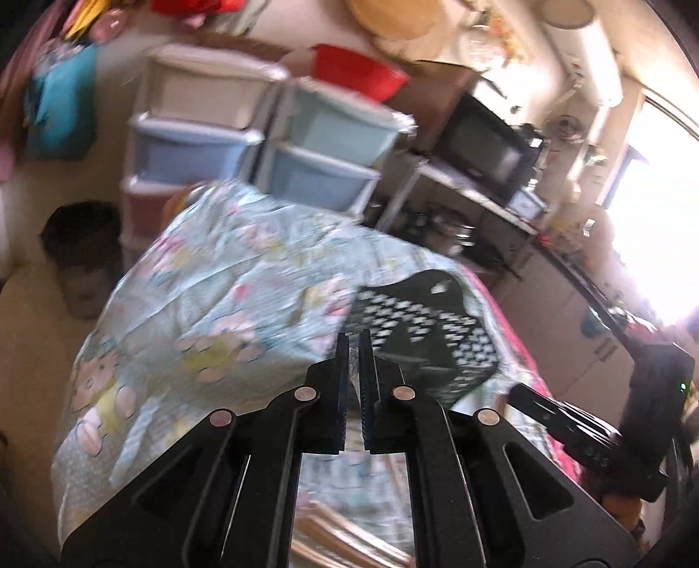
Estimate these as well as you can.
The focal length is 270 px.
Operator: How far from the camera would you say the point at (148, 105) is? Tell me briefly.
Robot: It's 38.6 centimeters away.
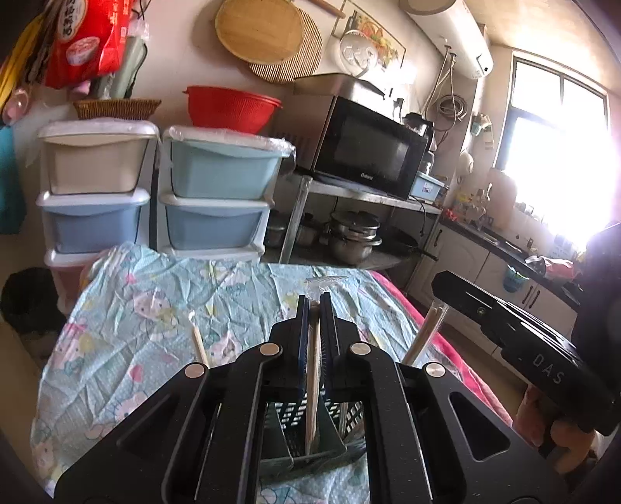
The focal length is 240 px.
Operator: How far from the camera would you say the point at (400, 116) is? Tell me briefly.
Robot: It's 130.0 centimeters away.
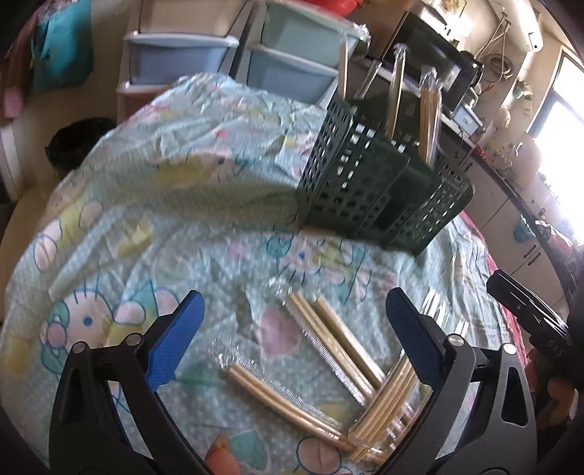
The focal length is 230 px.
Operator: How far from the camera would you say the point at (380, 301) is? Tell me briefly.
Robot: It's 19.0 centimeters away.
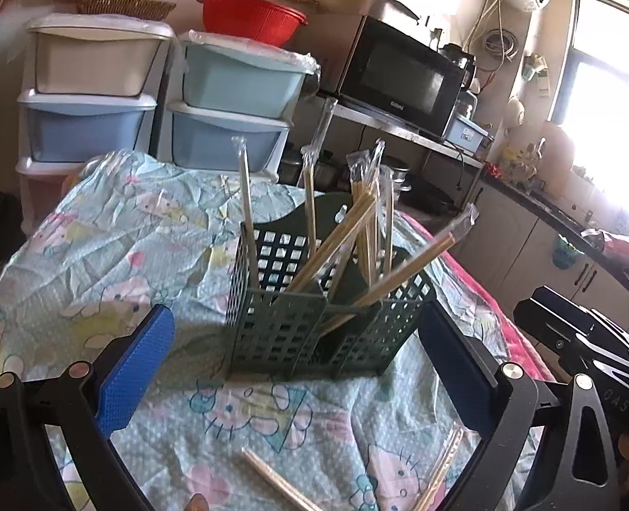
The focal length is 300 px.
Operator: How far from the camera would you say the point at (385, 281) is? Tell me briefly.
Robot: It's 23.7 centimeters away.
